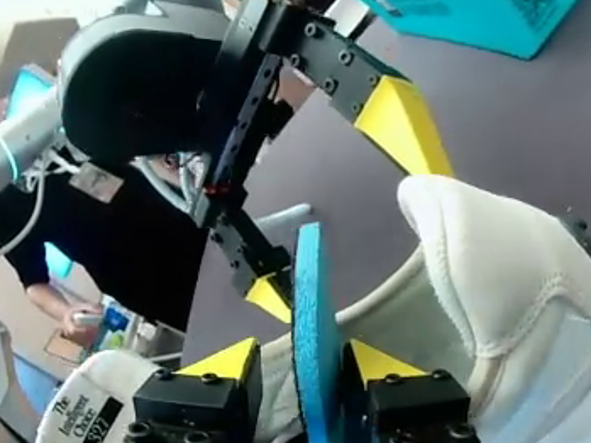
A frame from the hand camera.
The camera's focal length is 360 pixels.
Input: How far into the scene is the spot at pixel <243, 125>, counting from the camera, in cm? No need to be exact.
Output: 17 centimeters
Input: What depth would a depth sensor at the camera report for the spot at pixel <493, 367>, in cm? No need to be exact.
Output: 7 centimeters
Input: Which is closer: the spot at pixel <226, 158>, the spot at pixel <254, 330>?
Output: The spot at pixel <226, 158>
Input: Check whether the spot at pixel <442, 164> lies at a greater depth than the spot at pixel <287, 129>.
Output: No
